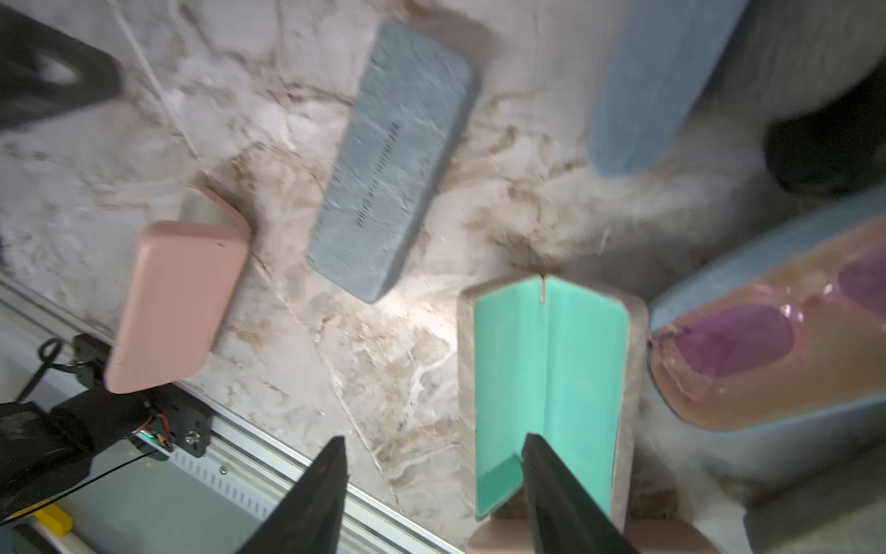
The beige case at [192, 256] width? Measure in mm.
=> 76mm
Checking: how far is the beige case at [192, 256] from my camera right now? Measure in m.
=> 0.23m
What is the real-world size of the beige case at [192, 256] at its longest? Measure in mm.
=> 176mm
